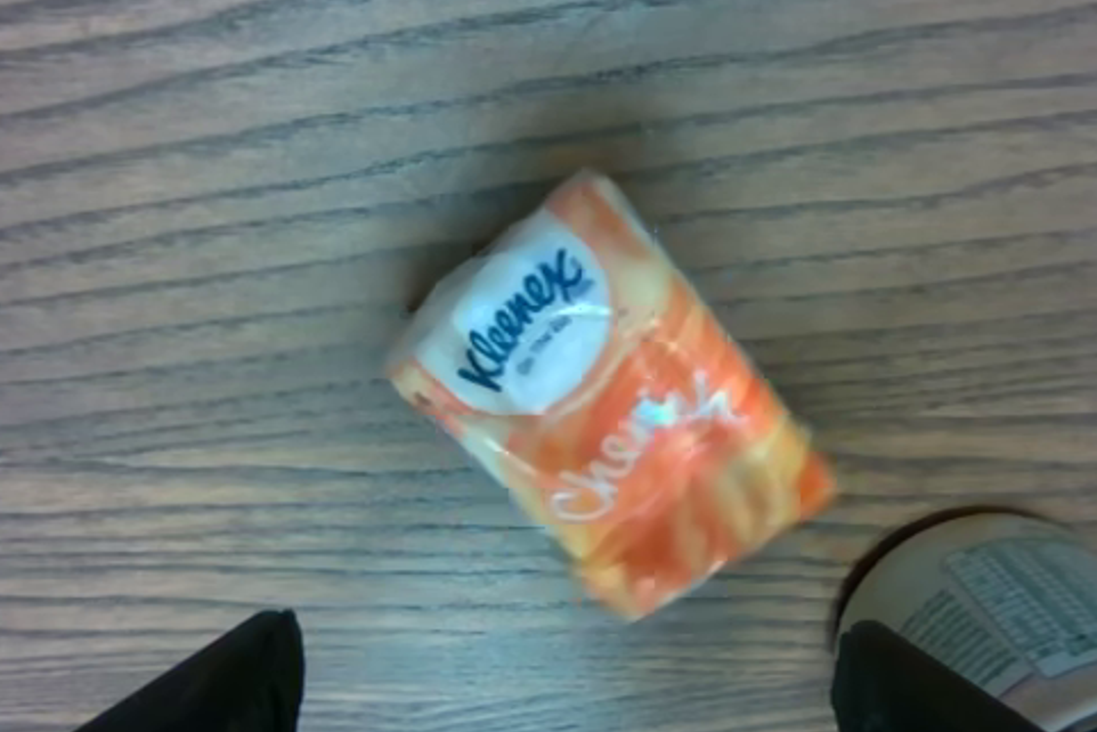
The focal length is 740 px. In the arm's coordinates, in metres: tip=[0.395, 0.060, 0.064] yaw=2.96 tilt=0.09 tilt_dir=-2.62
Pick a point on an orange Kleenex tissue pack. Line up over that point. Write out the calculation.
Orange Kleenex tissue pack: pixel (616, 397)
Spot straight below the gripper: (558, 491)
Gap right in the image ≈ 0.010 m
Gap up in the image ≈ 0.019 m
Image right, in the arm's axes = (cos(yaw), sin(yaw)) = (cos(2.96), sin(2.96)) = (-0.984, 0.181)
Image up, in the arm's axes = (-sin(yaw), cos(yaw)) = (-0.181, -0.984)
Move = gap right × image right + gap up × image up = 0.010 × (-0.984, 0.181) + 0.019 × (-0.181, -0.984) = (-0.013, -0.017) m
Goal = tip + move = (0.395, 0.060) + (-0.013, -0.017) = (0.382, 0.043) m
Length of the move = √((-0.013)² + (-0.017)²) = 0.021 m
Already lined up (within 0.02 m)? 0.021 ≥ 0.02, so no
